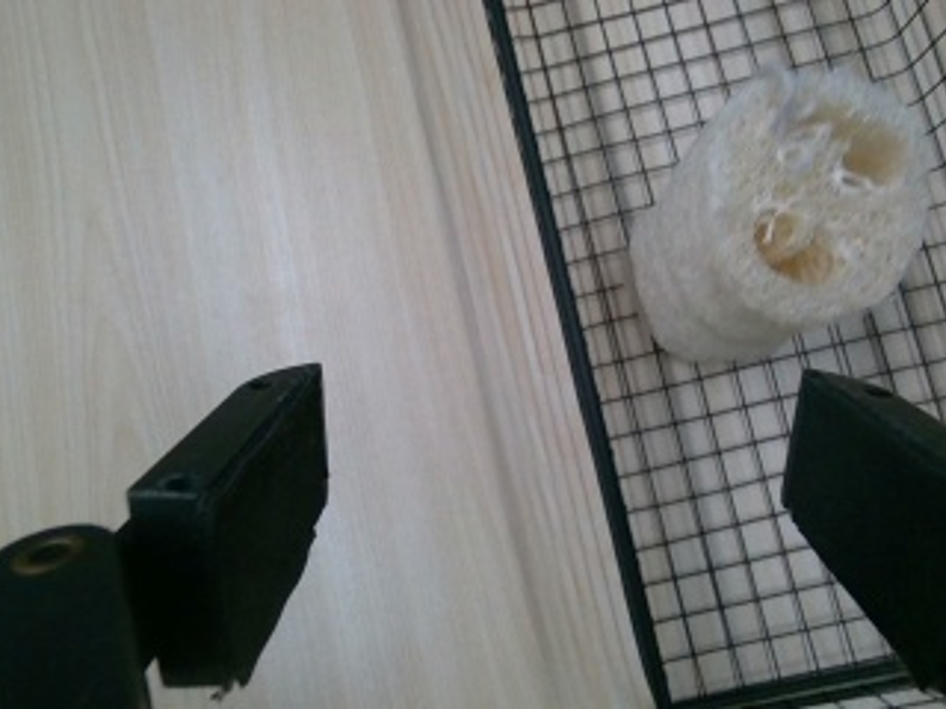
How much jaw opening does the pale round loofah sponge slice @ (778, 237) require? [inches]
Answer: roughly 2.3 in
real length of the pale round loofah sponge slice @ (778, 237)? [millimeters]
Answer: roughly 92 mm
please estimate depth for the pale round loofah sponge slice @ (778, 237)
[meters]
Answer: roughly 0.155 m
